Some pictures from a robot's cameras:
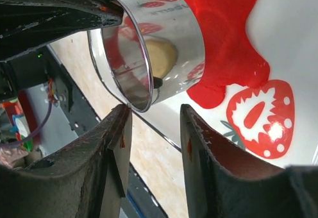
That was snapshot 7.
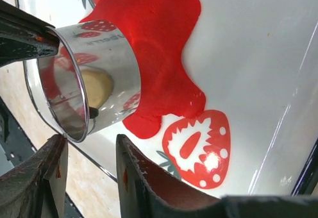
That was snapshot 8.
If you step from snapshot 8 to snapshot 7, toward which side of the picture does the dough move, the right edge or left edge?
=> Right edge
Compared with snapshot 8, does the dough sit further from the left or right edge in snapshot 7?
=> Left
